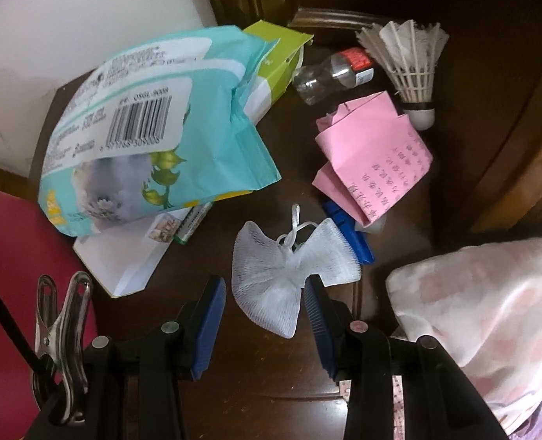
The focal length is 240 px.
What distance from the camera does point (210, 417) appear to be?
156 mm

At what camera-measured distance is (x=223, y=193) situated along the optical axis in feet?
0.357

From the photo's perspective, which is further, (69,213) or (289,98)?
(289,98)

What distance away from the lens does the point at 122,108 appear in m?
0.110

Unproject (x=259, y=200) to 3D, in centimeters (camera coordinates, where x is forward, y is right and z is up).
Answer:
(17.5, -0.9, 1.4)

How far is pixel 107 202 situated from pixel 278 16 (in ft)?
0.614

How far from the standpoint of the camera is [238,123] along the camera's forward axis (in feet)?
0.361

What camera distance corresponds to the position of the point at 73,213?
0.119m

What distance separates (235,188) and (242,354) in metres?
0.128

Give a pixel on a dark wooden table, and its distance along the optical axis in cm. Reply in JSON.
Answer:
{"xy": [246, 367], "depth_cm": 16.0}

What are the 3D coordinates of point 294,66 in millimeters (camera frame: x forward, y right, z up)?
(154, 18, 115)

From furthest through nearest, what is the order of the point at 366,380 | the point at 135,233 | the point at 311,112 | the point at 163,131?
the point at 311,112 → the point at 135,233 → the point at 163,131 → the point at 366,380

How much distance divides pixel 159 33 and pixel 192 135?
0.190 metres

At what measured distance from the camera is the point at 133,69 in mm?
114

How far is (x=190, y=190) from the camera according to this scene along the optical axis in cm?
10.8

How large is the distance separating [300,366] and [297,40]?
0.793 feet

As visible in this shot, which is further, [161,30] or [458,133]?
[161,30]

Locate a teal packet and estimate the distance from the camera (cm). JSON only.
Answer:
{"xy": [156, 133], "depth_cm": 10.5}

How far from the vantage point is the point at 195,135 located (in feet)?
0.343
